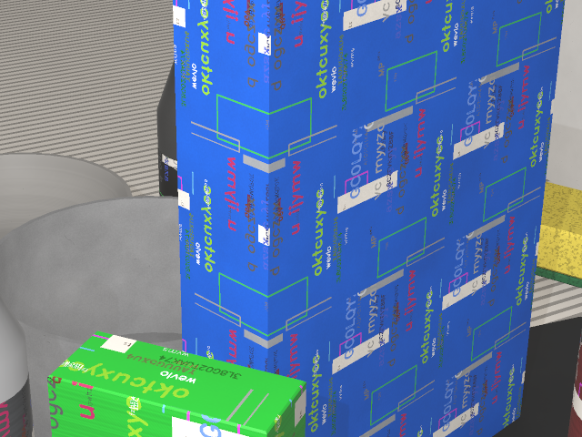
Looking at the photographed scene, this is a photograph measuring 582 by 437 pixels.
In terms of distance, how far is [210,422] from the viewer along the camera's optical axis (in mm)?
477

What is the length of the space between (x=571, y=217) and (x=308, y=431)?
1.193 ft

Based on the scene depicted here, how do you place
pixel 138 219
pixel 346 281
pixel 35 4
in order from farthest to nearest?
pixel 35 4 → pixel 138 219 → pixel 346 281

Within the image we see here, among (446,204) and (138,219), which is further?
(138,219)

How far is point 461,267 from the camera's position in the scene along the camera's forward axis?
25.52 inches

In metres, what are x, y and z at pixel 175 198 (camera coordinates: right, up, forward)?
(-0.069, 0.012, 0.781)

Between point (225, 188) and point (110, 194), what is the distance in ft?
1.333

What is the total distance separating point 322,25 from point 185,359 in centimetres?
14.0

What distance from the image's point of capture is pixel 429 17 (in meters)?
0.563

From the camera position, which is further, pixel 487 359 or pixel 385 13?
pixel 487 359

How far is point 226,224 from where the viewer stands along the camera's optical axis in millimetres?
546

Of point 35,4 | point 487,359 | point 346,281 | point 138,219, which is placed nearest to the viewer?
point 346,281

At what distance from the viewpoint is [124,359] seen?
511 mm

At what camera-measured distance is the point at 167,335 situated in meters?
0.816

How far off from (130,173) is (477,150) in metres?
0.469

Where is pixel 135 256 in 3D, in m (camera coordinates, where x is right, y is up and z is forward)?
(-0.094, -0.023, 0.796)

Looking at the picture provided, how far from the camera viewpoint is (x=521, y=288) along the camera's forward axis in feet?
2.298

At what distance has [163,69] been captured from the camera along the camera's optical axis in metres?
1.258

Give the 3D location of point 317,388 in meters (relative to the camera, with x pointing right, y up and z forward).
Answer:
(0.012, -0.076, 0.590)

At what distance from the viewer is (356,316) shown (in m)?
0.594

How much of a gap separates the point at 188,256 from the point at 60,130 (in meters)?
0.576

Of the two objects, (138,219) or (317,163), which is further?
(138,219)

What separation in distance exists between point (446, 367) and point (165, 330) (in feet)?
0.710
